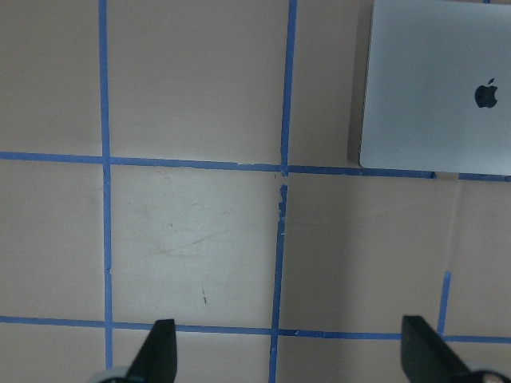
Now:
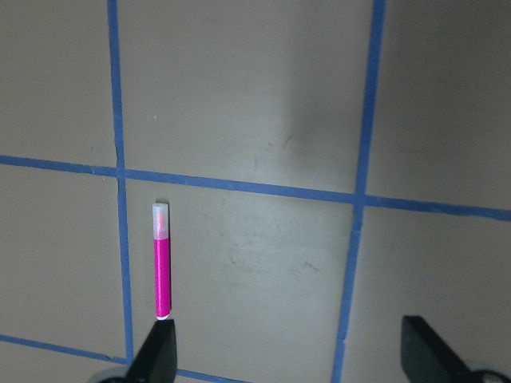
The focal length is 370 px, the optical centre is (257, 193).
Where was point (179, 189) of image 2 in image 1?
out of view
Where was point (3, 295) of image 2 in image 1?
out of view
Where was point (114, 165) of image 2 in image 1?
out of view
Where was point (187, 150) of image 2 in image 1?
out of view
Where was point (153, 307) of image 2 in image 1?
out of view
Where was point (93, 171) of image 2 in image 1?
out of view
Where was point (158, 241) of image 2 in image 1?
out of view
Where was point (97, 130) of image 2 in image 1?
out of view
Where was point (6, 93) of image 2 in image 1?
out of view
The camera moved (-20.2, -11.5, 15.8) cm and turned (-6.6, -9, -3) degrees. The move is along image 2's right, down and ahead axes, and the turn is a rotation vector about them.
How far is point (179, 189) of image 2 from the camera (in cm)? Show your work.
In image 1: out of view, so can't triangulate
Depth ≈ 38.6 cm
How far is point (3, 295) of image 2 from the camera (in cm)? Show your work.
In image 1: out of view, so can't triangulate
Depth ≈ 46.2 cm
